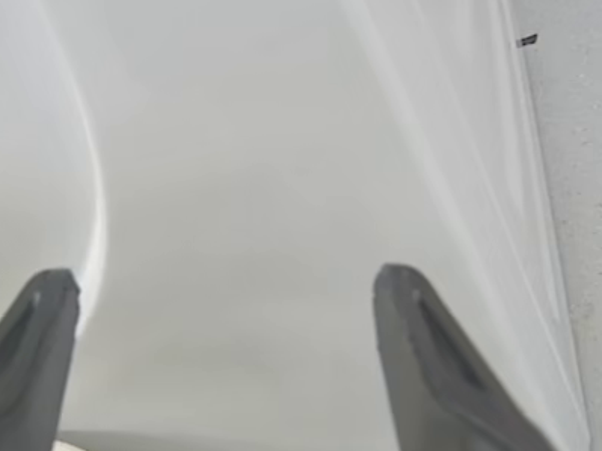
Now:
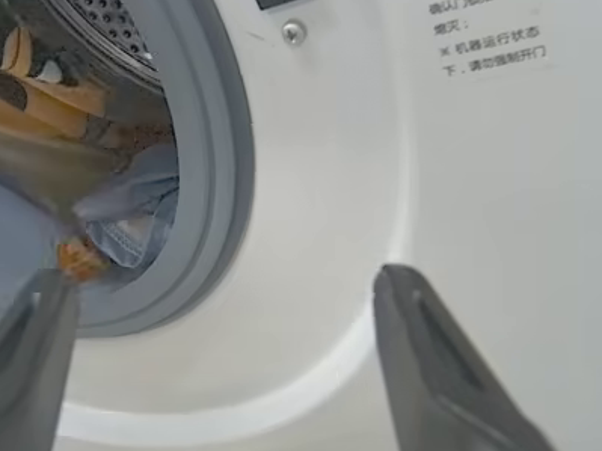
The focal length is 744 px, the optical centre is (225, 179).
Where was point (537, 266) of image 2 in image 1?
[245, 121]
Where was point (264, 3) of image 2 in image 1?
out of view
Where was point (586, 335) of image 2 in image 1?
[330, 196]
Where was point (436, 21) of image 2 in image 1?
out of view
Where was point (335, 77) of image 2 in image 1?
out of view
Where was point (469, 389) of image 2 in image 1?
on the gripper
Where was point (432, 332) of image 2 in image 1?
on the gripper
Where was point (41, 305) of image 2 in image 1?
on the gripper
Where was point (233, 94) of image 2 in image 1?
out of view
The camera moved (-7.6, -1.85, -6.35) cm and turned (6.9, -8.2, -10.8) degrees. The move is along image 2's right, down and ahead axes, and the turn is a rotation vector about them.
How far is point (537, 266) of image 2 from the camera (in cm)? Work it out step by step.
In image 1: (245, 121)
Lens distortion: small
With the camera's turn undone = (245, 121) rotated by (-6.9, 8.2, 10.8) degrees = (354, 225)
Shift in x = 354 - 537 = -183 px
Pixels from centre = 354 - 225 = 129 px
Depth = (focal length * move right - pixels from centre * move ahead) / shift = (744 * (-7.6) - 129 * (-6.35)) / (-183) = (-5654.4 - (-819.15)) / (-183) = -4835.25 / (-183) = 26.4 cm
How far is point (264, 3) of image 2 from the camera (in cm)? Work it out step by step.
In image 1: out of view, so can't triangulate
Depth ~ 25.7 cm
